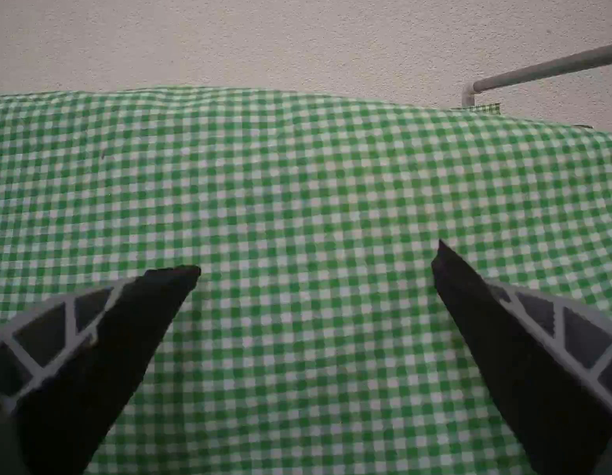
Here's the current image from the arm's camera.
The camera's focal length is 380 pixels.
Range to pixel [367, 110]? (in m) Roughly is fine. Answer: Estimated at 0.14 m.
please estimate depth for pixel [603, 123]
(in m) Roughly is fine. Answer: Approximately 0.45 m.
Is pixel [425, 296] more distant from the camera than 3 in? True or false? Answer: true
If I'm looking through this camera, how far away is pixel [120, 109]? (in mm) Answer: Close to 145 mm.
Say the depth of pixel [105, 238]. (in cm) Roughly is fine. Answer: Depth: 14 cm.
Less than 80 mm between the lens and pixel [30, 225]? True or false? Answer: false
